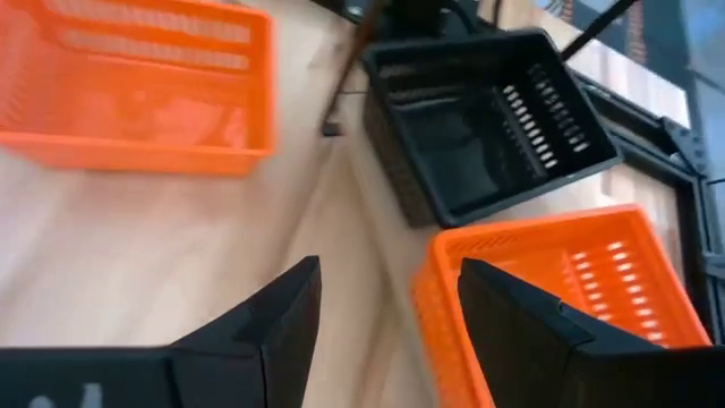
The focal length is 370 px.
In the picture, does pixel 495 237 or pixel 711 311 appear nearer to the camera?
pixel 495 237

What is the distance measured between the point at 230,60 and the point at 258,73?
29mm

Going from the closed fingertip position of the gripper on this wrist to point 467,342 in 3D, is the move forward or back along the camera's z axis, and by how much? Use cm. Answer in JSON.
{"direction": "forward", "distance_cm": 5.8}

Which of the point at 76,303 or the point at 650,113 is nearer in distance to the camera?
the point at 76,303

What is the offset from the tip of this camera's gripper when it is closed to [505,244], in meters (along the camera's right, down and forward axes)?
(0.075, 0.003, 0.107)

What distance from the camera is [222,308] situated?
22.8 cm

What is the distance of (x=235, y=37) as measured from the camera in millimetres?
261

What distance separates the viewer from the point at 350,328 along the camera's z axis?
0.248 m

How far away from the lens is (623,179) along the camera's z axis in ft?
1.288

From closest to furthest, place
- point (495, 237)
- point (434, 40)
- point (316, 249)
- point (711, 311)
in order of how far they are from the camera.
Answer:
1. point (495, 237)
2. point (434, 40)
3. point (316, 249)
4. point (711, 311)

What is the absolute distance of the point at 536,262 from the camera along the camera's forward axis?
0.846 feet

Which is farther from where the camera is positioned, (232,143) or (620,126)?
(620,126)

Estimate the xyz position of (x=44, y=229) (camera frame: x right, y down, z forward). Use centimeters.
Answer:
(-18.5, 1.3, 21.4)

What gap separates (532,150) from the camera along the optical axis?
0.298 meters

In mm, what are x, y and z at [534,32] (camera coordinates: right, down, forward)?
(126, -128, 265)

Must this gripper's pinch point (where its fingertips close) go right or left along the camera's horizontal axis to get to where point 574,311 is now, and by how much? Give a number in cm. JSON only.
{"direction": "right", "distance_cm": 3.2}

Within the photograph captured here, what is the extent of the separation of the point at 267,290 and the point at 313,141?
22.3 centimetres

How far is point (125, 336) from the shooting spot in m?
0.207

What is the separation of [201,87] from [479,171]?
0.724 ft

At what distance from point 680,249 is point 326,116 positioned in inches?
15.37

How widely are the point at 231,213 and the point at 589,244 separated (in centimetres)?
24.6

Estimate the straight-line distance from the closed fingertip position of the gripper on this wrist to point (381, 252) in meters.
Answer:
0.166

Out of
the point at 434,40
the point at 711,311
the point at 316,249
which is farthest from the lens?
the point at 711,311

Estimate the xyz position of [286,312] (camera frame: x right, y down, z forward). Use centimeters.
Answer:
(-1.4, 2.0, 7.0)

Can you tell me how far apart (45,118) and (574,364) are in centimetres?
30.7

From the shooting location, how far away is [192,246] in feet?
0.773

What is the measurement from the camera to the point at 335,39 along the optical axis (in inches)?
13.23
